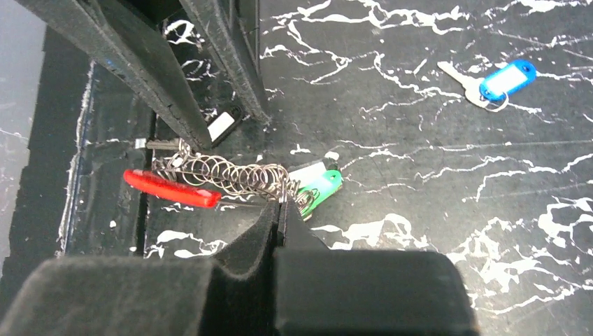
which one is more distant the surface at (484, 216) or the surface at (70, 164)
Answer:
The surface at (70, 164)
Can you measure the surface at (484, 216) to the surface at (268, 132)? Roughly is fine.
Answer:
182 mm
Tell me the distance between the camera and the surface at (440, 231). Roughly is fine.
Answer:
227 mm
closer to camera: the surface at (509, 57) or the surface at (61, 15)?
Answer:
The surface at (61, 15)
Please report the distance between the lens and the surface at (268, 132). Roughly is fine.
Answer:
261 mm
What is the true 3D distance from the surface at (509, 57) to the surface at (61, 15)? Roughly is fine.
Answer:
303 mm
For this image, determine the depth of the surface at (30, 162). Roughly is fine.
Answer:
280 mm
